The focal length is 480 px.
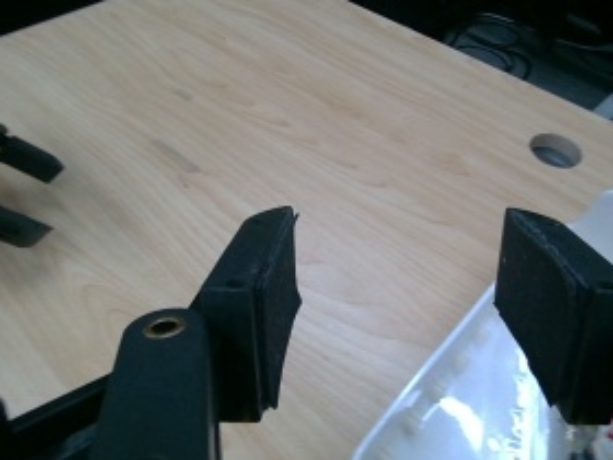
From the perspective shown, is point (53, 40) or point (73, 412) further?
point (53, 40)

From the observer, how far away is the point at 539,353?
0.082 m

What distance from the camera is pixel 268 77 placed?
19.85 inches

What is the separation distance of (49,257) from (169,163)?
0.120m

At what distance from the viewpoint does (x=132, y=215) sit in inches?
15.31

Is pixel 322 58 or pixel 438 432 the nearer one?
pixel 438 432

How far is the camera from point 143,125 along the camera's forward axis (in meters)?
0.458

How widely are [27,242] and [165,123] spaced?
169mm

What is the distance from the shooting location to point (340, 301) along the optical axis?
1.094 ft

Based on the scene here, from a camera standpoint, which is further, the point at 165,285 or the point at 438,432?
the point at 165,285

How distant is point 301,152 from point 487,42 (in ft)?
5.054

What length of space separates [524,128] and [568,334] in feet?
1.415

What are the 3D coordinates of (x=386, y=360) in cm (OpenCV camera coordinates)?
(5.2, 8.4, 30.5)

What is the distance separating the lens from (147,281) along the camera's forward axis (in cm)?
34.9

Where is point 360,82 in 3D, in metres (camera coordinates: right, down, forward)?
(0.058, -0.157, 0.500)

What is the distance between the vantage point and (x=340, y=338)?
12.44 inches

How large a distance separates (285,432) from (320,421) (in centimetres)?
2.1

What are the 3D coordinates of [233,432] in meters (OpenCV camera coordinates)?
(-0.042, 0.117, 0.281)

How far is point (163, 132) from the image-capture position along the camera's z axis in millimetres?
452

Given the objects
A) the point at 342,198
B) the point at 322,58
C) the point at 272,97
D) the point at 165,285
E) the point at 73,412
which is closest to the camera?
the point at 73,412

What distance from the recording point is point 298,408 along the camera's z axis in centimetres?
28.8

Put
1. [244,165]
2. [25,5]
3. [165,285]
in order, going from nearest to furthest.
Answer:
[165,285]
[244,165]
[25,5]
